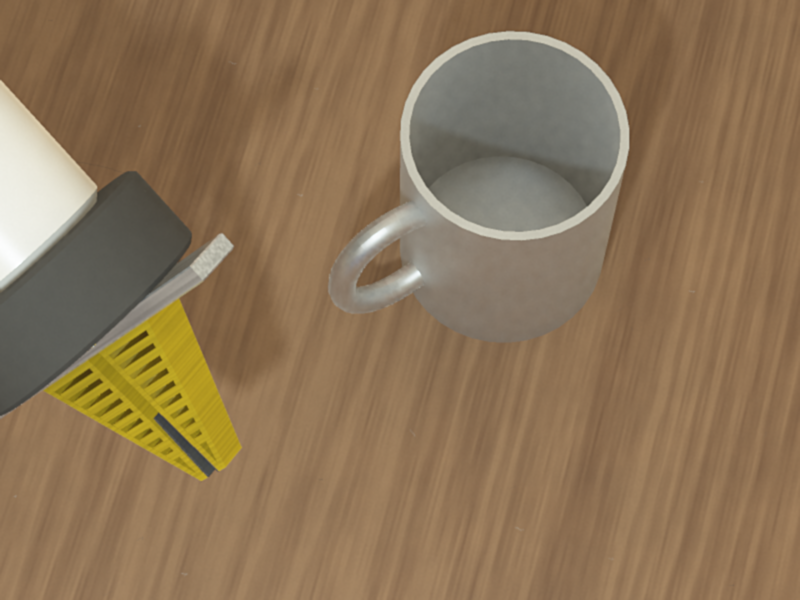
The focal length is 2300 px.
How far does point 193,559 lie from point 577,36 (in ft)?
0.850

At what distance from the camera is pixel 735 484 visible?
85.3 centimetres

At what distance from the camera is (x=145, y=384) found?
0.713m

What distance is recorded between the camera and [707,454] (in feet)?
2.811

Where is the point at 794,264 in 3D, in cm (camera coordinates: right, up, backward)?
(15.1, 1.4, -88.3)

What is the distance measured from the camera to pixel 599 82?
2.616 feet

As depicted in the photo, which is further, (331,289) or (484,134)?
(484,134)

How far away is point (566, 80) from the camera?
81.8 centimetres

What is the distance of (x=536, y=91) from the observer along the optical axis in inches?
32.95

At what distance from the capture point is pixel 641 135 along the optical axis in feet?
2.960

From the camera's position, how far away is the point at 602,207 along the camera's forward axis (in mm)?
783

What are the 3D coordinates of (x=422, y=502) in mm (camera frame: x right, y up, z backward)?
(8, -75, -850)

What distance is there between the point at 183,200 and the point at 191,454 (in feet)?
0.624

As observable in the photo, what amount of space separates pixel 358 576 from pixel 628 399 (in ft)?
0.399

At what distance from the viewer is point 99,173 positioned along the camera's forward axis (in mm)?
896

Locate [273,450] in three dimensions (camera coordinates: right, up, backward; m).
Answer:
(-0.047, -0.056, -0.857)

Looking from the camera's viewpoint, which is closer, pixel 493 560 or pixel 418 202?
pixel 418 202

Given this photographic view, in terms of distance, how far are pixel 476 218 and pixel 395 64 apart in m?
0.075

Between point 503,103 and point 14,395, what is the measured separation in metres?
0.247

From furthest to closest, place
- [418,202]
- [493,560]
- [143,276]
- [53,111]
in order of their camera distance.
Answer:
[53,111] > [493,560] > [418,202] > [143,276]

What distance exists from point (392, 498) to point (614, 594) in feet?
0.291

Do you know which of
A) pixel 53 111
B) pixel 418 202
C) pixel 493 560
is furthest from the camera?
pixel 53 111
